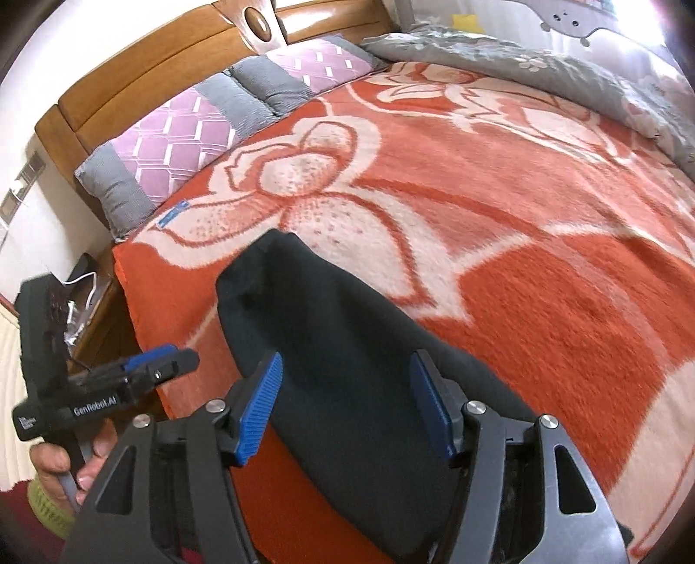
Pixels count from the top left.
Estimate the true distance between point 472,294 and point 188,237. 464 millimeters
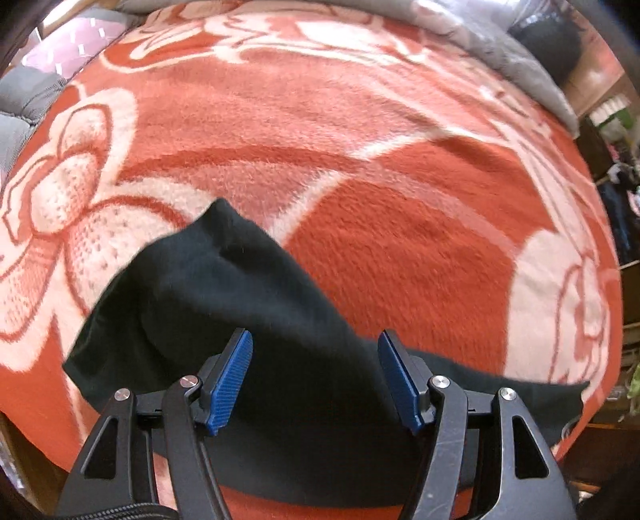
Estimate the true distance between point 487,370 and point 507,340. 51 millimeters
